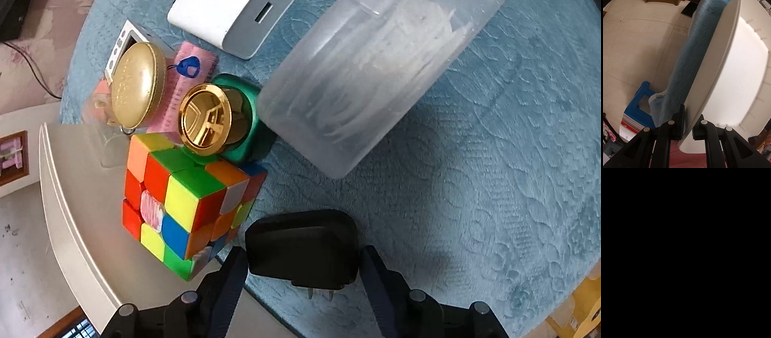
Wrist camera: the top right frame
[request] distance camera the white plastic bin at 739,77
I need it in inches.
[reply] 6.9 in
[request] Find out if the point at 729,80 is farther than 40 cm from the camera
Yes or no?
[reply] no
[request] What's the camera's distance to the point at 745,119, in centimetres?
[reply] 22.6 cm
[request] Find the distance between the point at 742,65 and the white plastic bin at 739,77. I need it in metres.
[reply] 0.035 m
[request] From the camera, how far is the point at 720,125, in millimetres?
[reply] 208 mm
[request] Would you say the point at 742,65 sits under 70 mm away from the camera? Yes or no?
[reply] no
